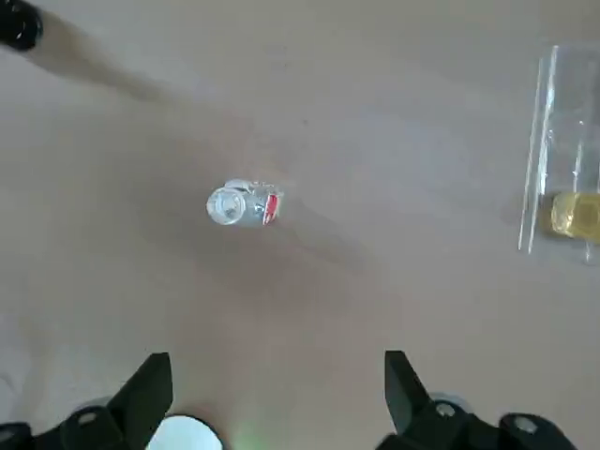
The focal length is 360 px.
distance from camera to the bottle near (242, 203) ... 16.3 inches
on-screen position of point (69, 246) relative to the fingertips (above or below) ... above
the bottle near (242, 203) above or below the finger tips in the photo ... above
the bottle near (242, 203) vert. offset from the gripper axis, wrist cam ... 2.0 inches up
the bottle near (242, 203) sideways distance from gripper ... 2.3 inches left
